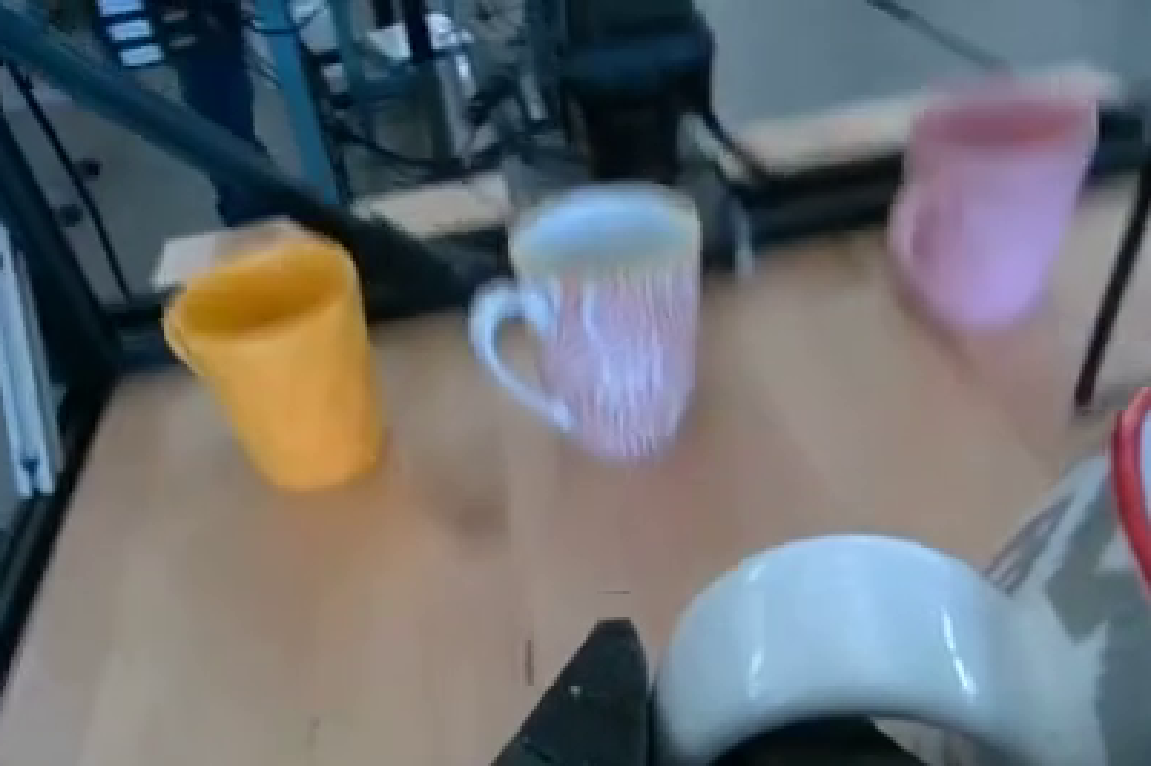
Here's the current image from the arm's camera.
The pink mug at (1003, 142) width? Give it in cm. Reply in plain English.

Width-wise, the pink mug at (1003, 142) comes in at 8.0 cm.

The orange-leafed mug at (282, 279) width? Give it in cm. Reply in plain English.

Width-wise, the orange-leafed mug at (282, 279) comes in at 7.8 cm.

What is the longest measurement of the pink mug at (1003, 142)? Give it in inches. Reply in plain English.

From one end to the other, the pink mug at (1003, 142) is roughly 4.8 in.

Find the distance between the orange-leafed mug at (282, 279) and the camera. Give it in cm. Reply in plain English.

The orange-leafed mug at (282, 279) lies at roughly 45.9 cm from the camera.

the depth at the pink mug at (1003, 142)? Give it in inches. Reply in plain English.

The pink mug at (1003, 142) sits 18.9 in from the camera.

